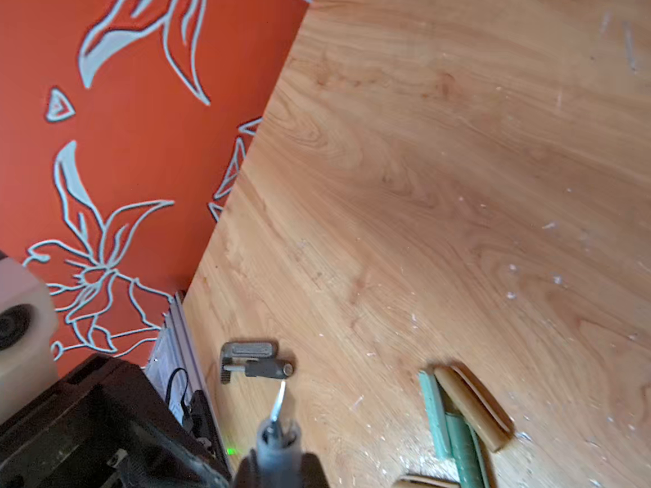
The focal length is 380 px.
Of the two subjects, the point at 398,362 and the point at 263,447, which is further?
the point at 398,362

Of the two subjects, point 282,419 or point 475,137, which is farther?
point 475,137

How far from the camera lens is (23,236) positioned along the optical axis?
0.523m

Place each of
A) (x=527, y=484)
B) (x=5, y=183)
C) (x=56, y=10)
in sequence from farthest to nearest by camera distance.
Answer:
(x=5, y=183) > (x=56, y=10) > (x=527, y=484)

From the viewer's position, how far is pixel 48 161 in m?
0.495

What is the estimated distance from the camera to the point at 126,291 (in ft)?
2.146

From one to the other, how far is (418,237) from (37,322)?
275 millimetres

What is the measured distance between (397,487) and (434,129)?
0.892 ft

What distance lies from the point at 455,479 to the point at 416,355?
0.272 ft

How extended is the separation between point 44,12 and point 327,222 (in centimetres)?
41.4

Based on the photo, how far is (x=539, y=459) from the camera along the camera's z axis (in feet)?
0.779

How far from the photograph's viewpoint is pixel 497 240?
0.930ft

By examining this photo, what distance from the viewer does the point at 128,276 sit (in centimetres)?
64.1

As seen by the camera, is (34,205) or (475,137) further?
(34,205)

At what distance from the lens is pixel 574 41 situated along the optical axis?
0.898ft

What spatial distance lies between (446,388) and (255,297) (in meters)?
0.285

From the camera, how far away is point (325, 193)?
43.2cm

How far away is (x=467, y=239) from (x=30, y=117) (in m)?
0.543

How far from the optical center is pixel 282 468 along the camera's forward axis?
81 mm

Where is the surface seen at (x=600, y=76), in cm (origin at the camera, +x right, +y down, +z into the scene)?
(16.7, -9.6, 26.0)

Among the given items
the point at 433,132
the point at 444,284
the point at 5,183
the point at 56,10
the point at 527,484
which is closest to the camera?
the point at 527,484

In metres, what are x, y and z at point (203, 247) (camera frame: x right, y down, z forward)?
(-0.233, 0.007, 0.692)

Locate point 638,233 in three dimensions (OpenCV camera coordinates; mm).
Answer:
(169, -5, 229)
